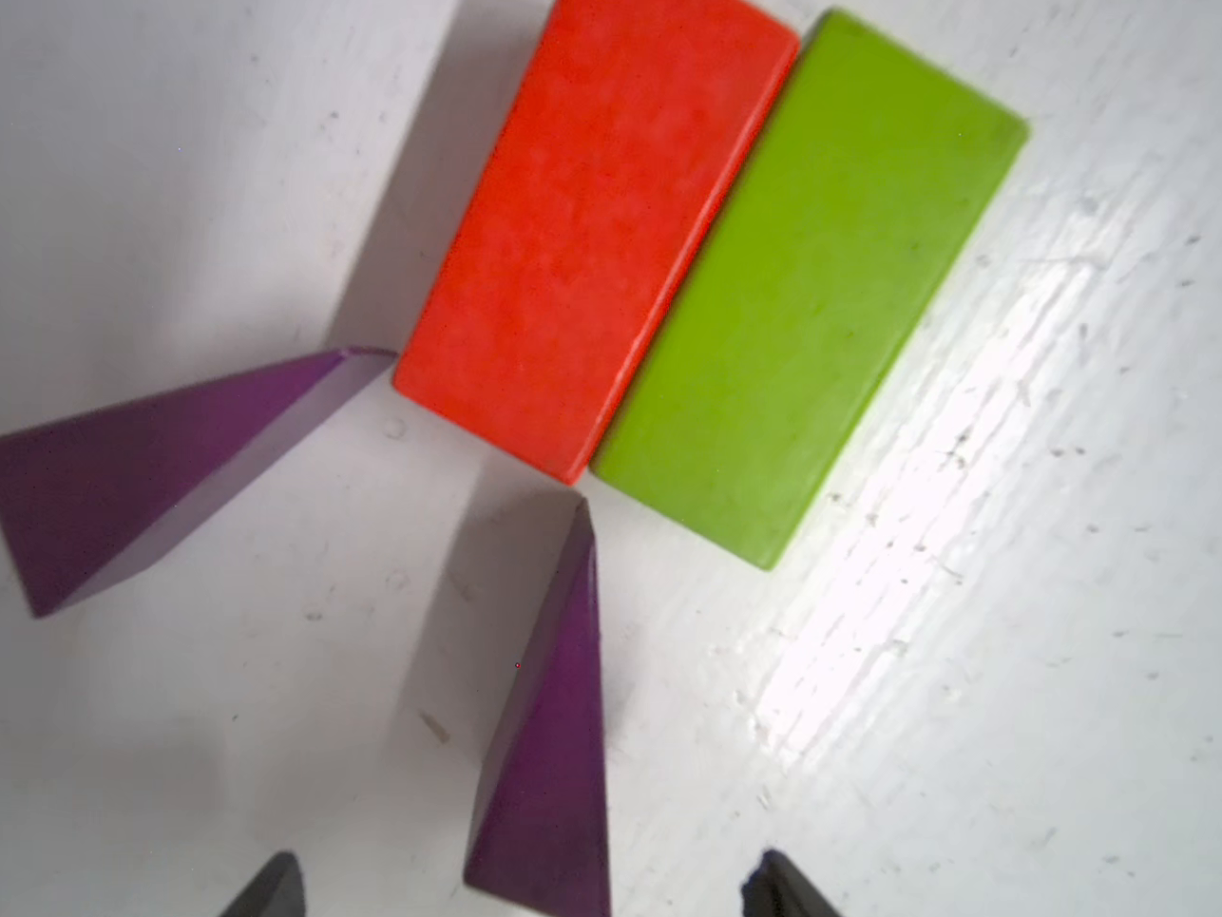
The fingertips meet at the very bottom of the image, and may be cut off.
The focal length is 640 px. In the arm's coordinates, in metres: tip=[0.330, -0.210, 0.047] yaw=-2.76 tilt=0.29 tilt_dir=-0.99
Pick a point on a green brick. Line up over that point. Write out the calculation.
Green brick: at (886, 150)
Spot straight below the gripper: (527, 845)
Offset right in the picture ≈ 0.044 m
Offset up in the picture ≈ 0.094 m
Picture right, in the arm's axes = (cos(yaw), sin(yaw)) = (cos(-2.76), sin(-2.76)) = (-0.928, -0.372)
Picture up, in the arm's axes = (-sin(yaw), cos(yaw)) = (0.372, -0.928)
Move = offset right × picture right + offset up × picture up = 0.044 × (-0.928, -0.372) + 0.094 × (0.372, -0.928) = (-0.006, -0.104) m
New position = tip + move = (0.330, -0.210) + (-0.006, -0.104) = (0.324, -0.314) m
Length of the move = √((-0.006)² + (-0.104)²) = 0.104 m
Lined up before the move (within 0.02 m)? 0.104 ≥ 0.02, so no
